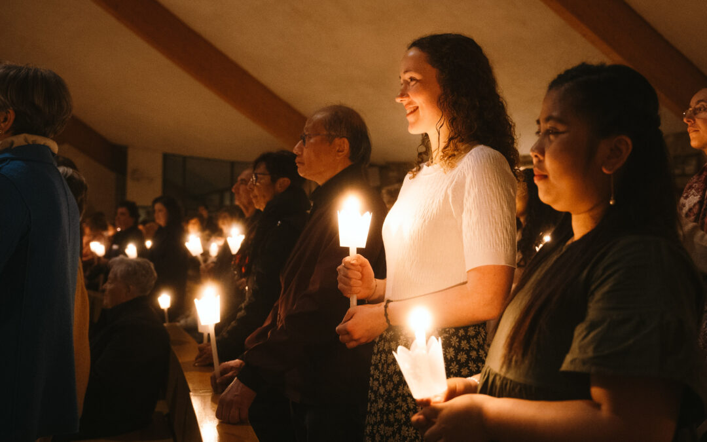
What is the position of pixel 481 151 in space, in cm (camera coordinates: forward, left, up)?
(123, -28, 15)

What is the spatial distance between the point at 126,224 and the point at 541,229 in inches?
197

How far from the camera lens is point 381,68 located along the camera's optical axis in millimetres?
6883

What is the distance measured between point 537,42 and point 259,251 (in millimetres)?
4433

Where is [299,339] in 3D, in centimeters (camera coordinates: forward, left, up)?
(166, 16, -35)

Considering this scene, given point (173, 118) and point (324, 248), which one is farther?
point (173, 118)

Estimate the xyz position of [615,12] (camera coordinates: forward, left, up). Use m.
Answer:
(4.94, -2.31, 1.84)

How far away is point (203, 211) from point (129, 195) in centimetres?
327

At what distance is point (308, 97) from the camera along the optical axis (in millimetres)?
8102

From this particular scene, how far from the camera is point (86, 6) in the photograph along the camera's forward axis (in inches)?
296

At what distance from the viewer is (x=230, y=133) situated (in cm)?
1108

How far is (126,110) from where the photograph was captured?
1066 cm

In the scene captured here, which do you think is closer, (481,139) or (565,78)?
(565,78)

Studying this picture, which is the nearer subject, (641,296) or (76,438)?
(641,296)

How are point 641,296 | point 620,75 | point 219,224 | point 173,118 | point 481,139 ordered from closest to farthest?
point 641,296, point 620,75, point 481,139, point 219,224, point 173,118

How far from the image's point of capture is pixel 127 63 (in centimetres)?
886

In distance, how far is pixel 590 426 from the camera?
73 centimetres

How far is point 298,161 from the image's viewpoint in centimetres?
217

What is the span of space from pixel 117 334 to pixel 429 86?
2400mm

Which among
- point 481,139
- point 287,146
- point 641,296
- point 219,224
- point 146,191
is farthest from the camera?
point 146,191

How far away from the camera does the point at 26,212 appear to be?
144 centimetres

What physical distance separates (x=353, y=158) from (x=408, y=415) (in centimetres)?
103

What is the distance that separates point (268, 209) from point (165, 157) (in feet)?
37.2
